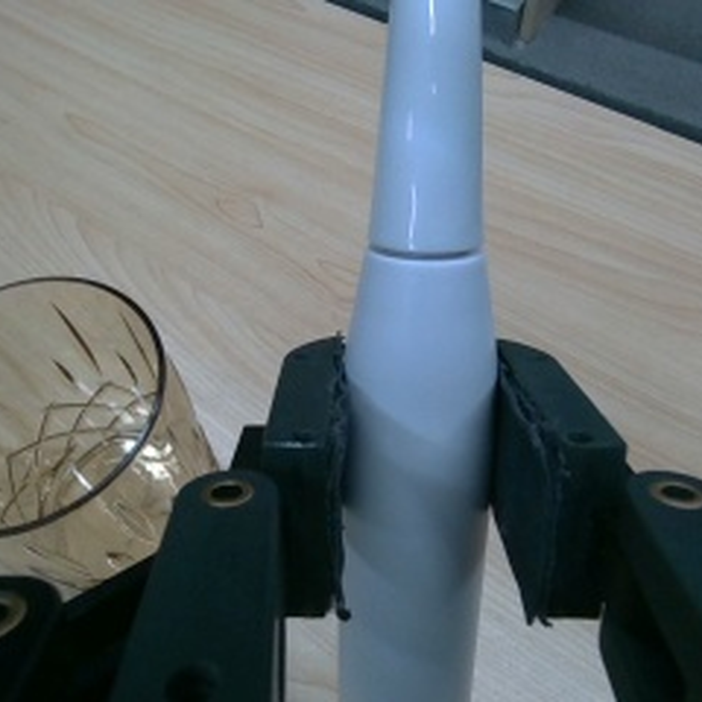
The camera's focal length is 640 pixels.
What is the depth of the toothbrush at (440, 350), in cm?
9.0
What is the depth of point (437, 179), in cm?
8.0
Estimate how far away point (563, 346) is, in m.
0.29
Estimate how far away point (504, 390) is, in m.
0.09
